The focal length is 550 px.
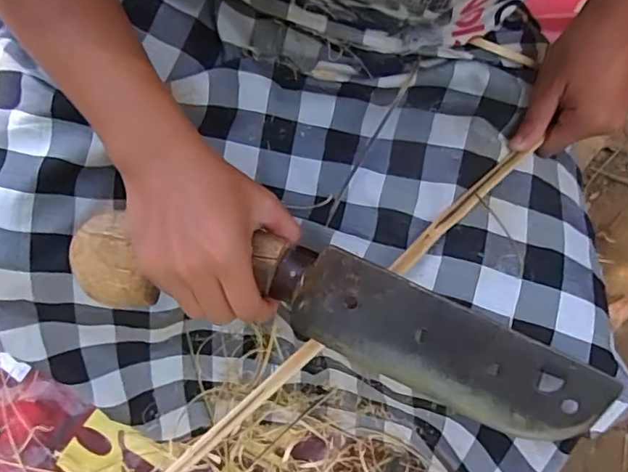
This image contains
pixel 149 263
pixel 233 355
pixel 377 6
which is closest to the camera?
pixel 149 263

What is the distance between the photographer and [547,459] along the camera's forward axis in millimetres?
395

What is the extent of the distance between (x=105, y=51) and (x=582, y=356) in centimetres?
37.7

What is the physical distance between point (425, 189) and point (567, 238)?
11.2 cm

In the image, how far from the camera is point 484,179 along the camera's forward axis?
0.423 meters

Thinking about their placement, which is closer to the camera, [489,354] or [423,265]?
[489,354]

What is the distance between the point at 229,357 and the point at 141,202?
21.2 cm

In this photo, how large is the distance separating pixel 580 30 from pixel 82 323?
0.452m

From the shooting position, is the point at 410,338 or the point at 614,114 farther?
the point at 614,114

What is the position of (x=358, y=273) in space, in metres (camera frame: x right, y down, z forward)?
(0.030, 0.025, 0.361)

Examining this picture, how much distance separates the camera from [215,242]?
0.327m

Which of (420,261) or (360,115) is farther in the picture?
(360,115)

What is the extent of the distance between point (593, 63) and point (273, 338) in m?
0.336

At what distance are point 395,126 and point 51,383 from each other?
1.410 feet

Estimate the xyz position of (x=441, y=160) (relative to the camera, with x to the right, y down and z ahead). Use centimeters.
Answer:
(10.0, -5.9, 43.0)

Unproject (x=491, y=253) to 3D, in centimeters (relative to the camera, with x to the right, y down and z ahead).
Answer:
(12.8, 1.2, 39.5)

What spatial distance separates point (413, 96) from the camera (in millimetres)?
454

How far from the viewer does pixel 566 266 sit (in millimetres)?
399

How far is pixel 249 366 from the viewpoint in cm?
52.3

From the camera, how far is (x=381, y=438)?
0.546 m

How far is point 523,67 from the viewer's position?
45.5 cm

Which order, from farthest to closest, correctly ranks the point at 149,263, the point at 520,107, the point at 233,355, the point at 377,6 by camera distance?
1. the point at 233,355
2. the point at 520,107
3. the point at 377,6
4. the point at 149,263

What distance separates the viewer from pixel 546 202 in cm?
42.4
